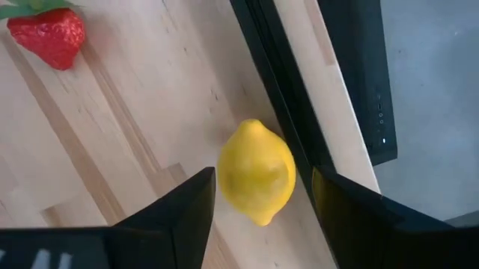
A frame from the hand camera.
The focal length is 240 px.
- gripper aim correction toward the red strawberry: Left: 0.112 m and up: 0.062 m
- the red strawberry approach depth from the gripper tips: 0.040 m
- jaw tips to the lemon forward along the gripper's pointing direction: 0.011 m
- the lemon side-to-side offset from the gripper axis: Left: 0.003 m
